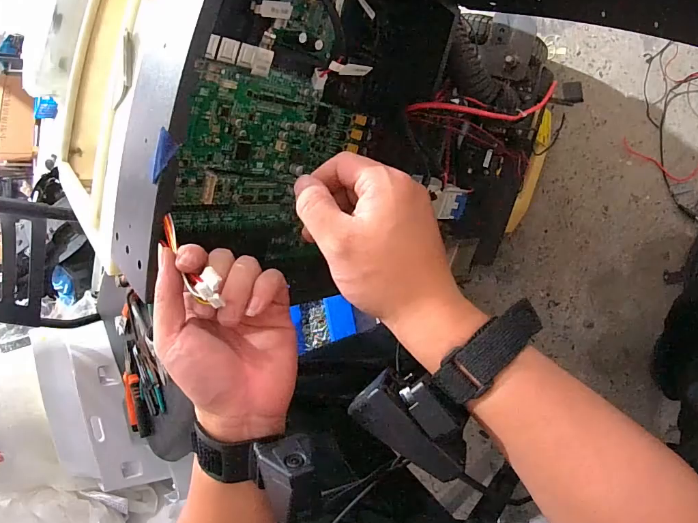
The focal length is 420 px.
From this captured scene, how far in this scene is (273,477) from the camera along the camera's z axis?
0.210 metres

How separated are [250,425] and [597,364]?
0.600 metres

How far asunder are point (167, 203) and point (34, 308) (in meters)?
0.758

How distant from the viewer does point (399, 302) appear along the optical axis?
0.215 metres

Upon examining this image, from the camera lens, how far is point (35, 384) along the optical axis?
78.9cm

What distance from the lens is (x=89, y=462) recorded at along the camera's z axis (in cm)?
80.9

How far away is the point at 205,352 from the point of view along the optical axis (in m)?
0.228

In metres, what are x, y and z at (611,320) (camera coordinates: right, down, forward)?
(0.426, 0.103, 0.589)

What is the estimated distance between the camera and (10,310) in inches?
27.39

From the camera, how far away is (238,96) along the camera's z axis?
0.293m

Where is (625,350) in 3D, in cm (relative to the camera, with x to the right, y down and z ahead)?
(44.7, 15.2, 57.2)

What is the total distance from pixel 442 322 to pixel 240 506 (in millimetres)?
188

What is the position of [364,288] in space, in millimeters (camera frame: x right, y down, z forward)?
(8, 14, 216)

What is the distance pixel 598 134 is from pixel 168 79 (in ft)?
2.068

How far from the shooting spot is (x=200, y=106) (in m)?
0.271

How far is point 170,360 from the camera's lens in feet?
0.738

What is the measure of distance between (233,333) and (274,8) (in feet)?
0.829
